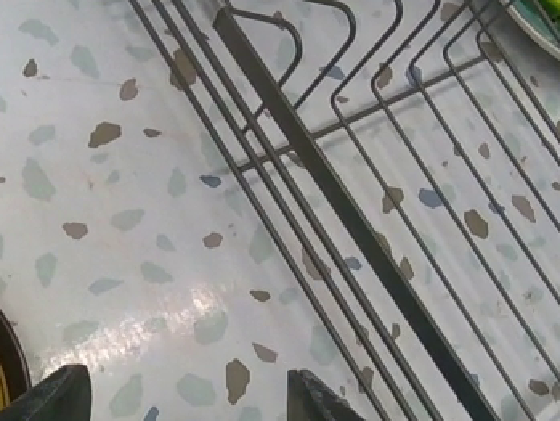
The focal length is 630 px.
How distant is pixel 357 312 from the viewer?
12.72 inches

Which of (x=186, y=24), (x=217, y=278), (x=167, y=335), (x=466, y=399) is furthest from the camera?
(x=186, y=24)

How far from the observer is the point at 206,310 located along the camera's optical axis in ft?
0.95

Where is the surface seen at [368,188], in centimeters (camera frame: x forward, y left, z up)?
(35.6, -4.8, 1.1)

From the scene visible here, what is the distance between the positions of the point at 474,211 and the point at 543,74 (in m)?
0.13

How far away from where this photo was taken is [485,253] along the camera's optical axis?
0.37 metres

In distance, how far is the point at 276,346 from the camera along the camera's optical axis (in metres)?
0.30

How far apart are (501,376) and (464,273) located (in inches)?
2.34

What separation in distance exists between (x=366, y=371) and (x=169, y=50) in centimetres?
19.6

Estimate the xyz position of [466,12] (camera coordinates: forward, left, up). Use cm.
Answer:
(44.5, -12.3, 13.1)

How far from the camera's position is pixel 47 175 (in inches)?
11.23

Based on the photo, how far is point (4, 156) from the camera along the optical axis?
0.921 ft

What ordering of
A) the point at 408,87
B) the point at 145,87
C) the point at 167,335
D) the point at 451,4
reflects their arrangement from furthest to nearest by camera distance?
1. the point at 451,4
2. the point at 408,87
3. the point at 145,87
4. the point at 167,335

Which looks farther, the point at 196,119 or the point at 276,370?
the point at 196,119

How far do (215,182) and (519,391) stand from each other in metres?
0.20

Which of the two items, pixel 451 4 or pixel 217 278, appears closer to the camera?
pixel 217 278

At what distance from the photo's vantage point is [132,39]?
0.33 m

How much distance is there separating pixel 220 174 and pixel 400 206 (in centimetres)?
10.5

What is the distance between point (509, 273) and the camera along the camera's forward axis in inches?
14.68

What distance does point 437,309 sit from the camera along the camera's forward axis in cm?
34.4

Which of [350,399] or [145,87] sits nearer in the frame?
[350,399]

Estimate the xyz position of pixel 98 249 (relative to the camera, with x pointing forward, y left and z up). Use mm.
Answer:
(281, 83, -18)

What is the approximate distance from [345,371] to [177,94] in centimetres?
16.6
